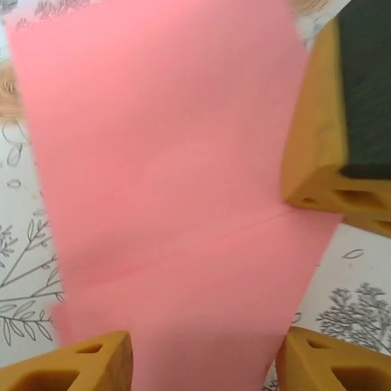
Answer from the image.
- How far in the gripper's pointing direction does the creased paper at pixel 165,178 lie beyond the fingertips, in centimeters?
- ~6.3 centimeters.
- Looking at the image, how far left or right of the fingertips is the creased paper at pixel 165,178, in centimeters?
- Left: 1.5 centimeters.
